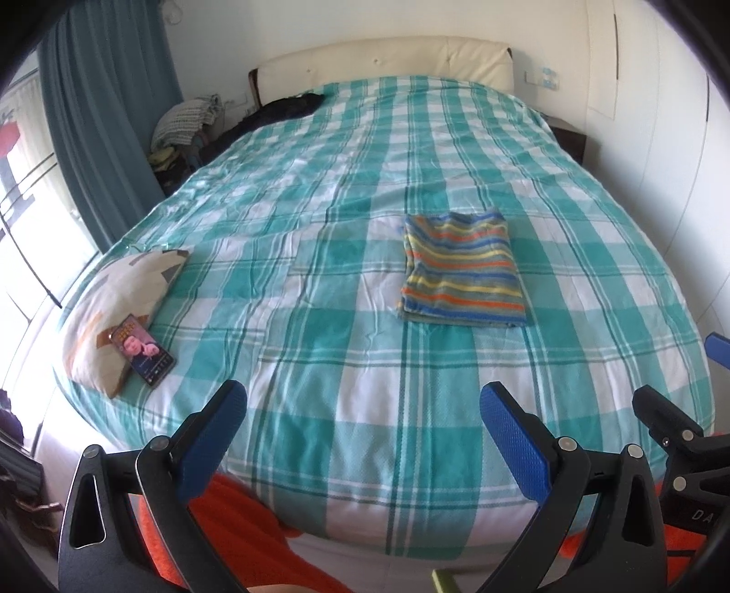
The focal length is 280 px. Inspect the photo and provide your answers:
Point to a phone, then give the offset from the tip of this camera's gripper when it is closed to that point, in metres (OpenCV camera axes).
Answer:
(143, 351), offset (-0.399, 0.055, 0.266)

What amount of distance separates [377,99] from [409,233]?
1.194m

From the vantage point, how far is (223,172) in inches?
41.07

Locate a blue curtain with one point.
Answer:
(105, 114)

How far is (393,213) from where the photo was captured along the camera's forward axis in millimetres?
573

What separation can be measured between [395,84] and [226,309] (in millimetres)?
1492

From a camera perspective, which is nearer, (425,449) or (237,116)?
(425,449)

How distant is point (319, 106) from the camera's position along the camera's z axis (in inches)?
50.77

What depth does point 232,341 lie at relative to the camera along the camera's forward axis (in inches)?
16.05

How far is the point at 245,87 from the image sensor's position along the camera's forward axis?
5.060ft

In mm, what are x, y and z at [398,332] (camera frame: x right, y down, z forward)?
(51, 41, 381)

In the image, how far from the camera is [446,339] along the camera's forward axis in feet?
1.191

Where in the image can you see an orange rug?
(256, 538)

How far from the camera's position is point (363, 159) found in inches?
32.92

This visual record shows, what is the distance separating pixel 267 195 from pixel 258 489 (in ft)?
2.396

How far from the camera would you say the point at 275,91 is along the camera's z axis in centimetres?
144.3

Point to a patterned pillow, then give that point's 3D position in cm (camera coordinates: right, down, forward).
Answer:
[121, 297], at (-50.9, -1.2, 43.7)

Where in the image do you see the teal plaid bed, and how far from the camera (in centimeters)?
[320,356], 37.6 centimeters

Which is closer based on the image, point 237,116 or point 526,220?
point 526,220

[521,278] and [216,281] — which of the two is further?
[216,281]

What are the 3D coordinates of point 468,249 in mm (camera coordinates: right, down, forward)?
(183, -90, 451)

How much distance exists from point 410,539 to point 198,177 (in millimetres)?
1476

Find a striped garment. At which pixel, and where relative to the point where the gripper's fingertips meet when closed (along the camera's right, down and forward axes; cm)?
(462,269), offset (15.8, -8.6, 29.0)
